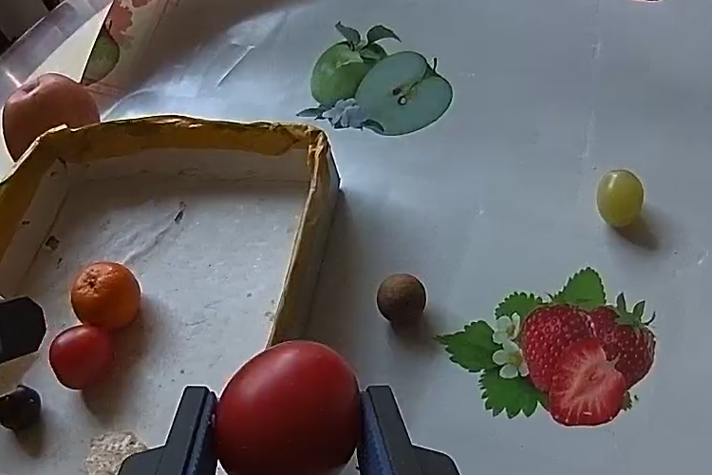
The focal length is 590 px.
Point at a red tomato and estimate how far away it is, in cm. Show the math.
Pixel: (286, 415)
Opposite edges: (215, 418), (360, 418)
Apparent size = 360 - 215 = 145 px
Real size ~ 2.7 cm
Depth = focal length * real size / apparent size = 590 * 2.7 / 145 = 11.0 cm
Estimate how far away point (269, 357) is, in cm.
11.2
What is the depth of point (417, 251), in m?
0.272
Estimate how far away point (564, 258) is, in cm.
24.7
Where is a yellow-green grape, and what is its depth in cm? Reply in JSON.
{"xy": [618, 197], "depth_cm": 23.8}
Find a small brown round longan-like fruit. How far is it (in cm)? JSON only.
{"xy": [402, 295], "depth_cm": 23.9}
